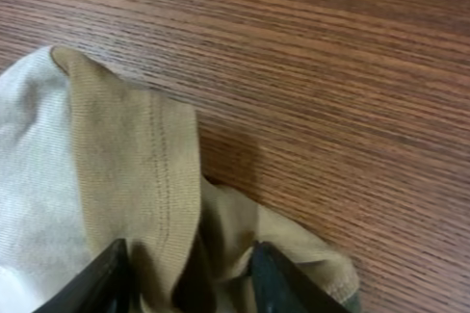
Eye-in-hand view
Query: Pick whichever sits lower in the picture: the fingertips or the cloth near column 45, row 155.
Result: The fingertips are lower in the picture.
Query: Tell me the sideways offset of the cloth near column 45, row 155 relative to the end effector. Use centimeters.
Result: About 5.4 cm to the left.
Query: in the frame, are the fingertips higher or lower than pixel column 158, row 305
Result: In the frame, the fingertips appear higher than pixel column 158, row 305.
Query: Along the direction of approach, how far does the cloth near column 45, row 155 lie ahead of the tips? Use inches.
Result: The cloth near column 45, row 155 is 1.0 in ahead.
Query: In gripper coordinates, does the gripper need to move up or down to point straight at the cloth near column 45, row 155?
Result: Go up.
